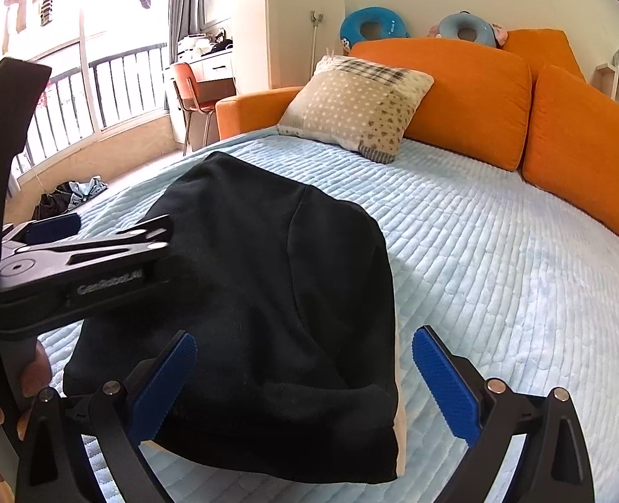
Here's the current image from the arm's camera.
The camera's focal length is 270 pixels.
1. am i right that pixel (403, 124) is further from camera than pixel (183, 49)
Return a boolean.
false
2. am i right that pixel (377, 197) is further from camera than pixel (458, 426)
Return a boolean.
true
3. am i right that pixel (227, 342) is further from camera than pixel (308, 206)
Return a boolean.
false
4. Pixel (218, 183) — depth? No need to be exact. Reply in plain English.
About 0.27 metres from the camera.
5. how far apart pixel (218, 183) and pixel (403, 124)
No need to be exact. Reply in plain English.
It's about 0.56 metres.
